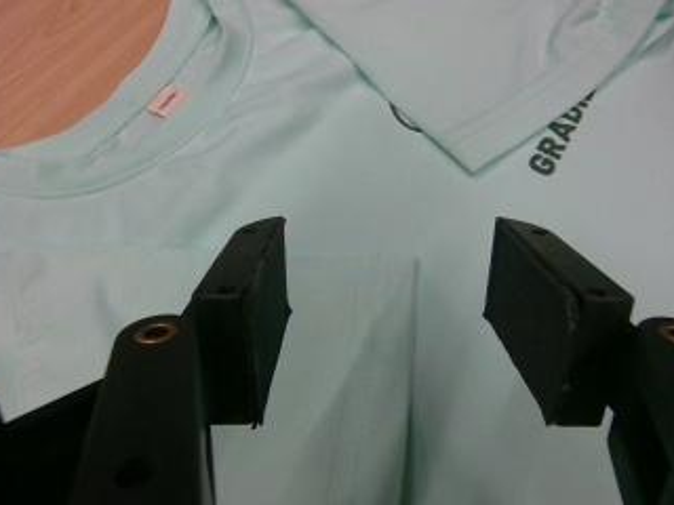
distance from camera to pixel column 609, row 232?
roughly 5.8 inches
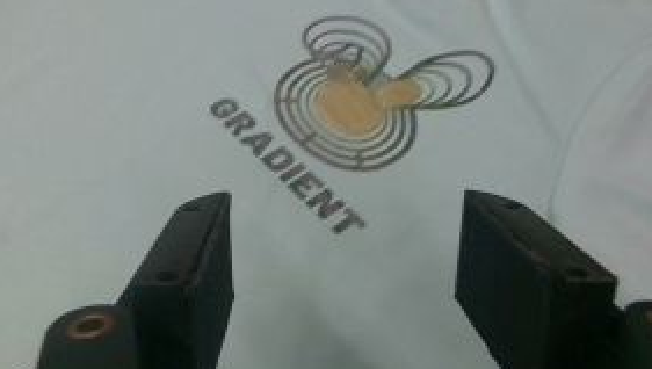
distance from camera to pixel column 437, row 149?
roughly 6.7 inches
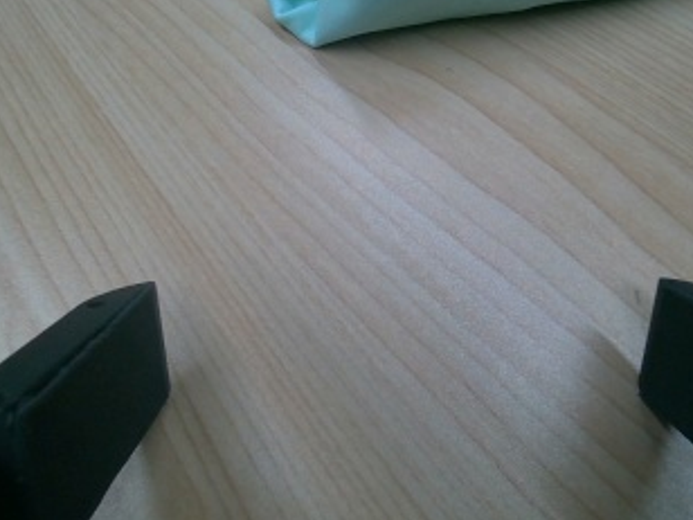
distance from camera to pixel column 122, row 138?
roughly 4.9 inches
